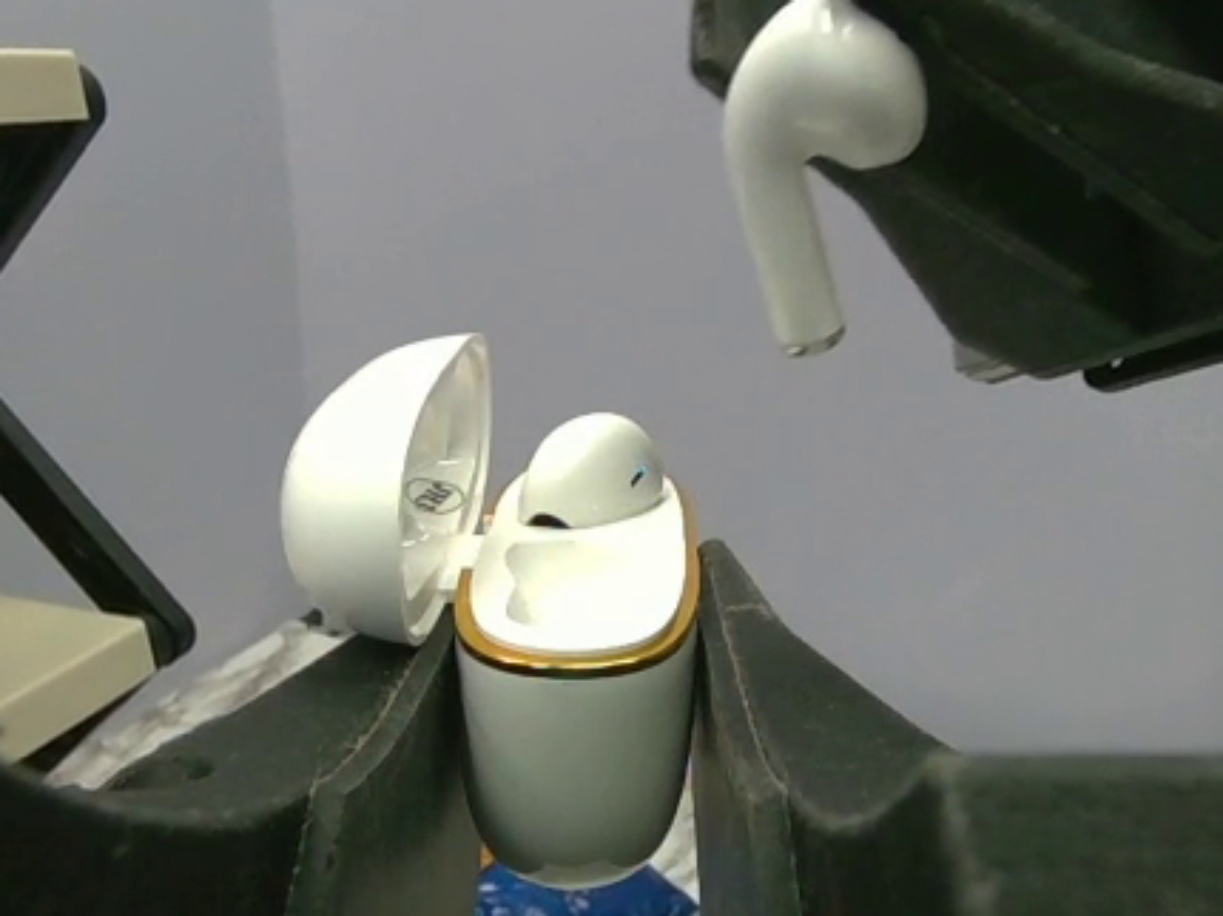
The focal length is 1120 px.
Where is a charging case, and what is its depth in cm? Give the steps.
Position in the image: (570, 615)
Edge pixels: (367, 365), (679, 799)
Span in the image = √((679 − 367)² + (799 − 365)²) = 535 px
Real span ≈ 5.2 cm
Depth = focal length × real span / span in the image = 1120 × 5.2 / 535 = 10.9 cm
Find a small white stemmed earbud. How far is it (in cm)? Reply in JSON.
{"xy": [831, 86], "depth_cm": 8.8}
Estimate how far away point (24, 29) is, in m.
0.650
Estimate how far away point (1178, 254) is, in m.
0.129
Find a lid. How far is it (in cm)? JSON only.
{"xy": [388, 459], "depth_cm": 9.8}
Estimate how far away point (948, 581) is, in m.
0.716
